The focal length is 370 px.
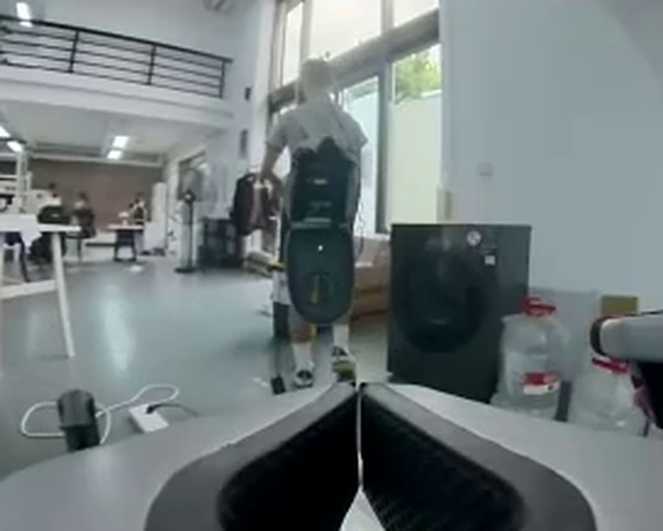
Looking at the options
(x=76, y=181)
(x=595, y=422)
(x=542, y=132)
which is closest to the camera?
(x=595, y=422)

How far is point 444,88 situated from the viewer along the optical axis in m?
2.471

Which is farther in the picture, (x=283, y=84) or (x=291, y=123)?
(x=283, y=84)

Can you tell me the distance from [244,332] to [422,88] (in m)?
2.571

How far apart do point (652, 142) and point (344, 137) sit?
1.614m

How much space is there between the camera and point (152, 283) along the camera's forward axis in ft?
14.291

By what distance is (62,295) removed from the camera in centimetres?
185.2

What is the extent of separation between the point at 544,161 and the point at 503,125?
1.291 feet

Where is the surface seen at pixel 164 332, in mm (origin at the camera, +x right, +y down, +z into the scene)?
(-1209, 510, 2603)

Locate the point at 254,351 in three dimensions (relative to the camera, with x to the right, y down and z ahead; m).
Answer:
(-0.491, 0.561, 2.370)

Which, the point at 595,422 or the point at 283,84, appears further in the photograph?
the point at 283,84

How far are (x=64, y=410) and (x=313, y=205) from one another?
130.3cm

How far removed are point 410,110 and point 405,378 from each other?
2387 millimetres

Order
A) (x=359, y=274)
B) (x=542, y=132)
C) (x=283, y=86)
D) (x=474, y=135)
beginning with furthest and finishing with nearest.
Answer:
(x=283, y=86) > (x=359, y=274) > (x=474, y=135) > (x=542, y=132)

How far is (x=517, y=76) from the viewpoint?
1987 millimetres

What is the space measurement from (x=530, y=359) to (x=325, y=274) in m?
0.926

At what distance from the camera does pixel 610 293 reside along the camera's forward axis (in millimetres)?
1729

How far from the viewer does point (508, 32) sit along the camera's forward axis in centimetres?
197.5

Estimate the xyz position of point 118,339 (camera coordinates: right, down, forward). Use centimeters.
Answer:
(-143.2, 53.5, 234.4)

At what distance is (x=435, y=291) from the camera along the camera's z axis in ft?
5.765

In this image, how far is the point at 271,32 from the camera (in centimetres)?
504.3

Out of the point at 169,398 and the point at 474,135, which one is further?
the point at 474,135

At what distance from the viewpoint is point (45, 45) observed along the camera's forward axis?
4.297 metres
